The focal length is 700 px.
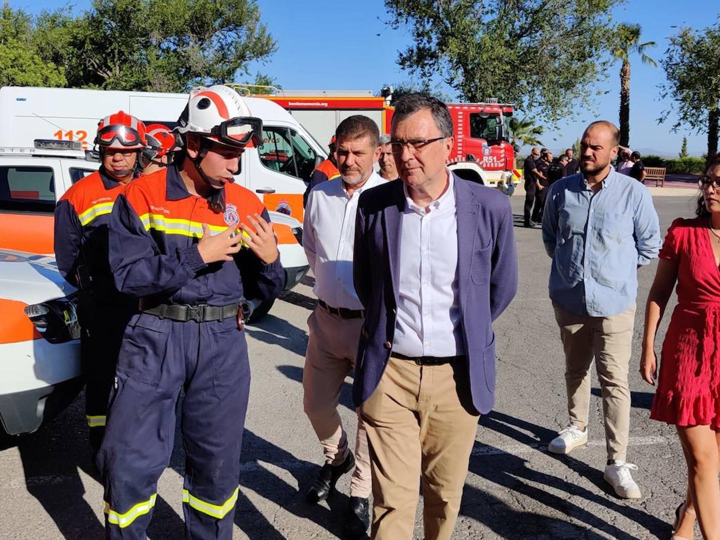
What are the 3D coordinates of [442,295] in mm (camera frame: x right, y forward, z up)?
(308, 2611, -94)

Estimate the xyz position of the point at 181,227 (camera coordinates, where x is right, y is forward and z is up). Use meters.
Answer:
(-0.68, 2.69, 0.16)

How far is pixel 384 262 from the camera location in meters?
2.65

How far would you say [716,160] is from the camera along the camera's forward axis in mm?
3157

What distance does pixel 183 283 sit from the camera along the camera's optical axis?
2.51 m

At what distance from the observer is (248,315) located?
11.3 ft

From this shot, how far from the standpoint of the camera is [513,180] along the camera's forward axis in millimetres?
19239

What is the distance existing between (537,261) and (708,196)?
27.9 ft

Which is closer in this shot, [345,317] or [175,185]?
[175,185]

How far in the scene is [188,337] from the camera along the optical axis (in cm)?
268

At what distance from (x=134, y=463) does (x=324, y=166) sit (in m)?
4.70

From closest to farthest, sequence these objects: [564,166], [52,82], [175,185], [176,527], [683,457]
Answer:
[175,185], [176,527], [683,457], [564,166], [52,82]

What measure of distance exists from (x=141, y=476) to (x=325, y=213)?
60.8 inches

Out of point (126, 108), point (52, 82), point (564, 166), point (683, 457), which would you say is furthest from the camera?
point (52, 82)

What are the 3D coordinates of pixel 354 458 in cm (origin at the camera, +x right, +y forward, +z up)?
(-3, 401, -108)

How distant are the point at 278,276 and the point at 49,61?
32684 mm

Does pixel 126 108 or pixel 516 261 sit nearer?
pixel 516 261

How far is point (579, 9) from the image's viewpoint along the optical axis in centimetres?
2887

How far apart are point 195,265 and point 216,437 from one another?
71cm

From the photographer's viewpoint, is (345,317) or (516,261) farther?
(345,317)

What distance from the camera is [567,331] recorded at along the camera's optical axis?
4.19 metres

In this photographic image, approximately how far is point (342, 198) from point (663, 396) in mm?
1792

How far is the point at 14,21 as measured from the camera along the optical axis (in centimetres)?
3396
